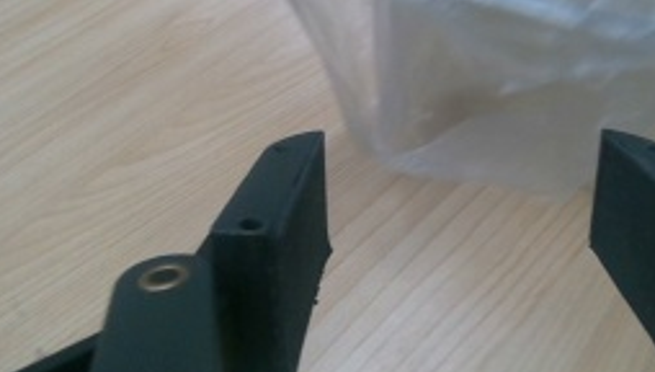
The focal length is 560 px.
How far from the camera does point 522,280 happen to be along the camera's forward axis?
0.208 meters

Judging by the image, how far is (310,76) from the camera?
0.930ft

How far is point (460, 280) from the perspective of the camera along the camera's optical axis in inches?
8.37

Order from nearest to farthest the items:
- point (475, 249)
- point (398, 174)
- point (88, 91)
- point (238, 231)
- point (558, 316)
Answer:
point (238, 231), point (558, 316), point (475, 249), point (398, 174), point (88, 91)

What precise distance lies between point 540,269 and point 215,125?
162 millimetres

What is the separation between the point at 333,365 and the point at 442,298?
0.151 ft

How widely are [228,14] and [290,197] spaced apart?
0.864ft

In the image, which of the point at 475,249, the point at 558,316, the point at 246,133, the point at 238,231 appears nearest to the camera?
the point at 238,231

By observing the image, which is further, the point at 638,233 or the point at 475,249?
the point at 475,249

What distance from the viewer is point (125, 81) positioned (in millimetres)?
303

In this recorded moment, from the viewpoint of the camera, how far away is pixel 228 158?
0.264 metres

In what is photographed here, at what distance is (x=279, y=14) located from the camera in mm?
313

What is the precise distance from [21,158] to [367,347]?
0.190 m

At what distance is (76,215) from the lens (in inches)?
10.29

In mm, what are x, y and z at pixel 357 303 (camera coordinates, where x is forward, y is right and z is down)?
(216, 12, 44)

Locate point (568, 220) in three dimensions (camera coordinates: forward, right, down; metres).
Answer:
(0.216, 0.097, 0.014)

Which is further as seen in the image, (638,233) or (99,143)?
(99,143)

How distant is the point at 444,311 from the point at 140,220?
5.30 inches

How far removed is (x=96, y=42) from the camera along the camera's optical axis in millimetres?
324

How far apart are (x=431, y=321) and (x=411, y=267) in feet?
0.075

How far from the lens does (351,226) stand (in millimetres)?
234

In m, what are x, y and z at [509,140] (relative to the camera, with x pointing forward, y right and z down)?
(0.234, 0.079, -0.019)

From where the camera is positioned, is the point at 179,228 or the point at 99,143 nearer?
the point at 179,228
